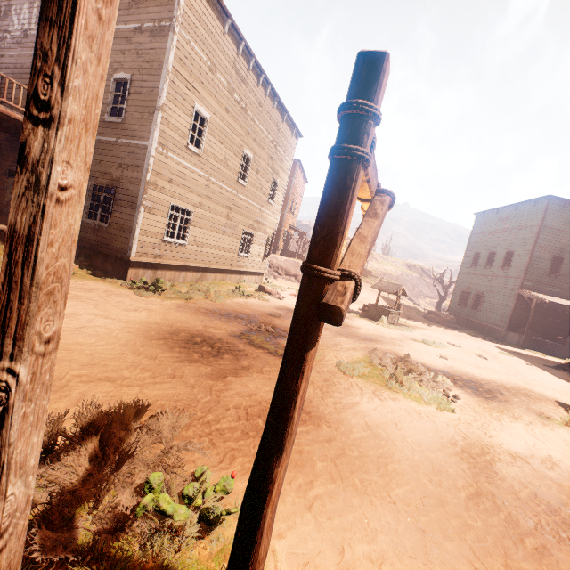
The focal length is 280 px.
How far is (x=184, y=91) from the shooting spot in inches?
416

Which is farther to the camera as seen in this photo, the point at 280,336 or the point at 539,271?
the point at 539,271

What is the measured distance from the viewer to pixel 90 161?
1.09 metres

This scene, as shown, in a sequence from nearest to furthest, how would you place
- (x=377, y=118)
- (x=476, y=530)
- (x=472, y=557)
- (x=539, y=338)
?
1. (x=377, y=118)
2. (x=472, y=557)
3. (x=476, y=530)
4. (x=539, y=338)

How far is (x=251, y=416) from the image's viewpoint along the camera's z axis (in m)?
4.05

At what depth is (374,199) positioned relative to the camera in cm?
229

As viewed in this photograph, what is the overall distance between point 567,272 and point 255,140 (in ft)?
79.5

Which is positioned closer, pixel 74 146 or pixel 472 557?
pixel 74 146

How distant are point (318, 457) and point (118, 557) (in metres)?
2.24

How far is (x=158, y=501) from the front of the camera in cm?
213

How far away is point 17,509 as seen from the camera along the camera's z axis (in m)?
1.17

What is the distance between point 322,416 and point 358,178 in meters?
4.04

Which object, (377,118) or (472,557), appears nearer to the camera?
(377,118)

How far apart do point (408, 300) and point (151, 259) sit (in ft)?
108

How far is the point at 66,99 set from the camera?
935 mm

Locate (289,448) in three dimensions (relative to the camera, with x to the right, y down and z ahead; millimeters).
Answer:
(29, 984, 1716)

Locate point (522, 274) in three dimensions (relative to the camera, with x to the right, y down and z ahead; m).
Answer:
(17.70, -0.76, 21.25)

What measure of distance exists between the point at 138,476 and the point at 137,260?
959 cm

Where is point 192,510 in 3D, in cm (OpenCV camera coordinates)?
(-75, 183, 231)

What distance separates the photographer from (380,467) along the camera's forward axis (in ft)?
11.8

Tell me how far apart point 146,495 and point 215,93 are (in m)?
14.0

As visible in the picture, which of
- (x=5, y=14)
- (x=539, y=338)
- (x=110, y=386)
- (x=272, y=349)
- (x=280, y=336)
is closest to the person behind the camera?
(x=110, y=386)

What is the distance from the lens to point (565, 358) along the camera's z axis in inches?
777
